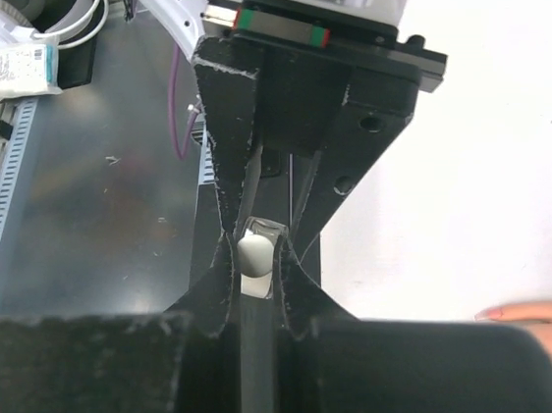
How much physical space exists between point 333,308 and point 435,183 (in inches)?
16.21

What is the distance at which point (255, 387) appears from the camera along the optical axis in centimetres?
42.7

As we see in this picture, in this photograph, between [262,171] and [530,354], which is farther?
[262,171]

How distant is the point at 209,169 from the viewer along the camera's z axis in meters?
0.536

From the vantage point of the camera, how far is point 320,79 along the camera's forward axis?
0.408 feet

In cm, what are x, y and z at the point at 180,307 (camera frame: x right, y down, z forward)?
(-2.1, 2.2, 8.2)

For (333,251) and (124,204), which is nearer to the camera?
(333,251)

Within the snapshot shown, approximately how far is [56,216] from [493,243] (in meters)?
0.591

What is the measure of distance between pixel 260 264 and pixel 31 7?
31.87 inches

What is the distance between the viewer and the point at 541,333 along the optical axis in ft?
1.156

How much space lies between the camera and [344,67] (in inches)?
4.53

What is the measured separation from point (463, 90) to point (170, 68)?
0.436 m

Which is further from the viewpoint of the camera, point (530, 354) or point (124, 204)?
point (124, 204)

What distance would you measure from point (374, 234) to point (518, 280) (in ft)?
0.490

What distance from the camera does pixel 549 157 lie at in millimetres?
432

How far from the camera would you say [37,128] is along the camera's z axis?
64.7 cm

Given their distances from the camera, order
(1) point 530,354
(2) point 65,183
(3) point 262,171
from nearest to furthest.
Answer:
(1) point 530,354
(3) point 262,171
(2) point 65,183

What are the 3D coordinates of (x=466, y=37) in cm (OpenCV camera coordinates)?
(25.1, -22.4, 50.9)

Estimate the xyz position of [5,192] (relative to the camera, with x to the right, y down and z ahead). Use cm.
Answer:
(-44.8, -2.3, 61.2)

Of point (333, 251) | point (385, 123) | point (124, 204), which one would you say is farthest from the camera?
point (124, 204)

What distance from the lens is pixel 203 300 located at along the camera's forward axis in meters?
0.086

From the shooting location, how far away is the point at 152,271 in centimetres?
50.3

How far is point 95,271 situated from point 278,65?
0.492 metres
